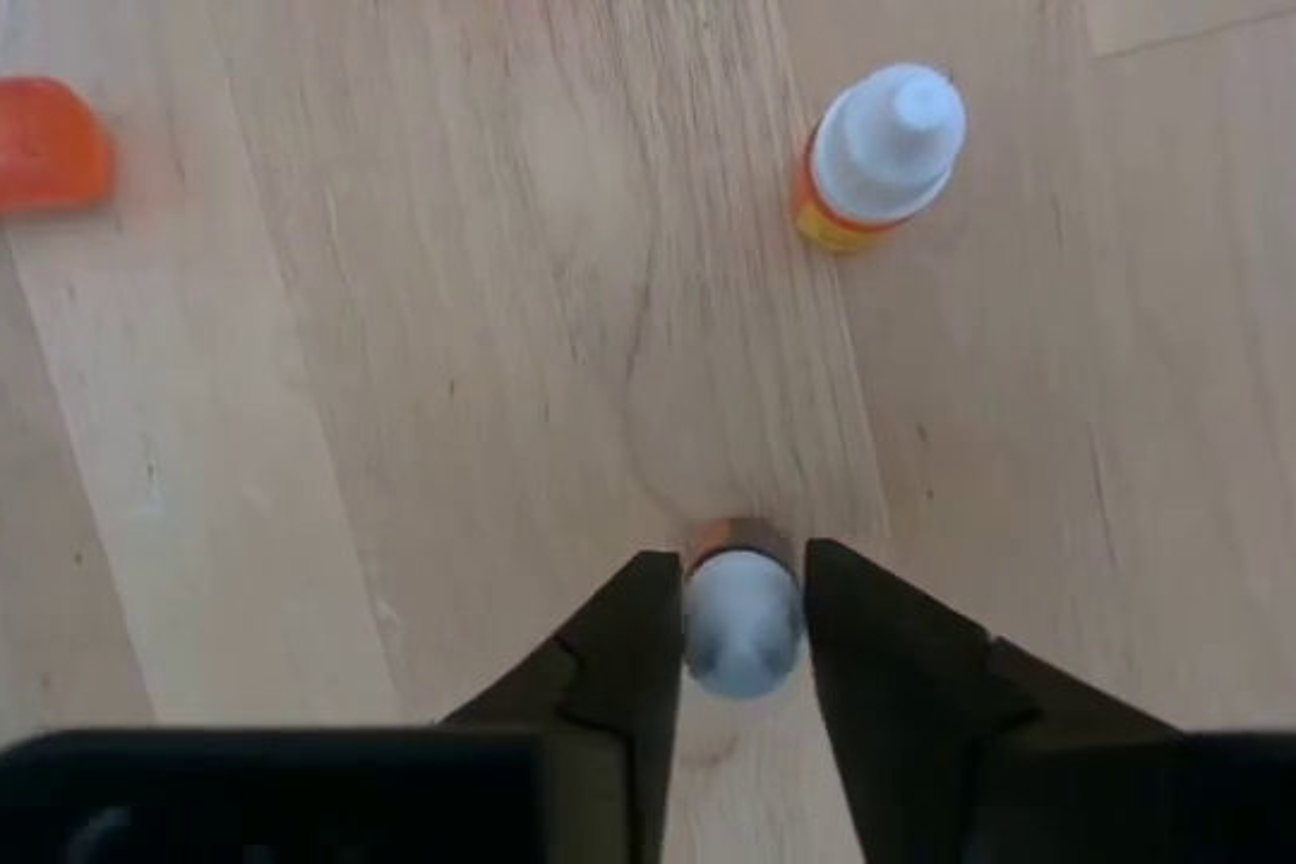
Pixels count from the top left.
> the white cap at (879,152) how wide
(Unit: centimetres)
about 1.8 centimetres
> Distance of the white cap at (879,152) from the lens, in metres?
about 0.093 metres
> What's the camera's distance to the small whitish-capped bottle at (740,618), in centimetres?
about 9.9 centimetres
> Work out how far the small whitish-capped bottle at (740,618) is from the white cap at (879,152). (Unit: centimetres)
about 6.0 centimetres
